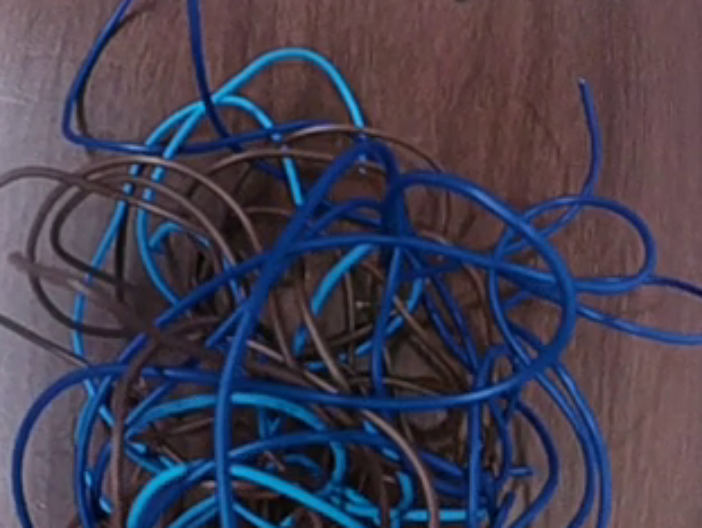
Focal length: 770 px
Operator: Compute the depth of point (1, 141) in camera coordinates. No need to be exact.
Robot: Somewhere near 18cm.
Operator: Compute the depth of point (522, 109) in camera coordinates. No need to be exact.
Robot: Somewhere near 19cm.
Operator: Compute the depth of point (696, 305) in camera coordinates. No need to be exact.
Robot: Somewhere near 19cm.
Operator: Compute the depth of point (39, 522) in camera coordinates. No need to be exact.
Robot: Somewhere near 16cm.
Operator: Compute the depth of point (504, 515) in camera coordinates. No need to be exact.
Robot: Somewhere near 17cm.
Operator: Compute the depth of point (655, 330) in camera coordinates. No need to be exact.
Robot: Somewhere near 19cm.
